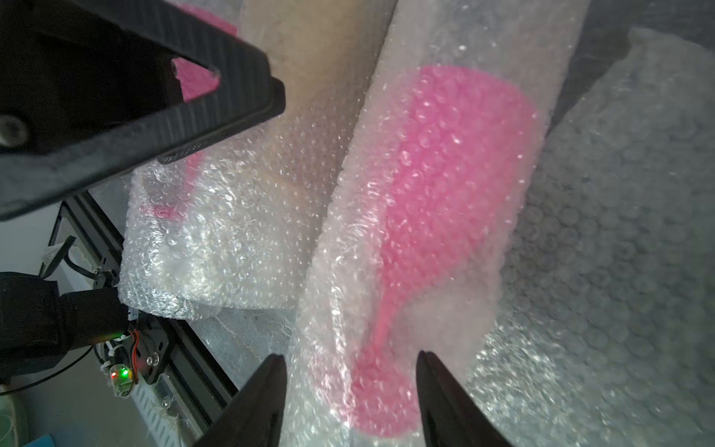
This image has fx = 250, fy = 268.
(1) Tool tip moves 3 cm along its heading. Still short of the bubble wrap tube @ <224, 250> afterwards?
Solution: Yes.
(2) Sideways, where's the bubble wrap tube @ <224, 250> compared to the fingertips? Give it in centimeters.
Solution: 9 cm to the left.
